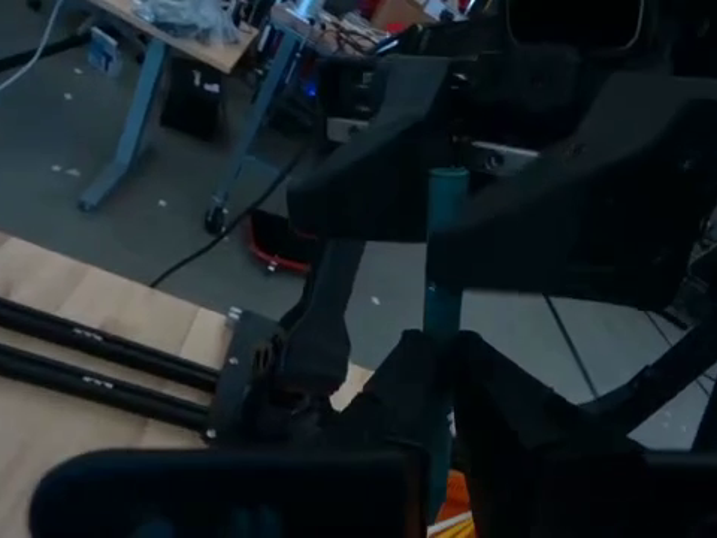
- wrist image vertical delta from the gripper axis to the slim dark teal pen seen at (441, 311): Up: 1.4 cm.
- the slim dark teal pen seen at (441, 311) left/right from fingers: Left: 0.2 cm.
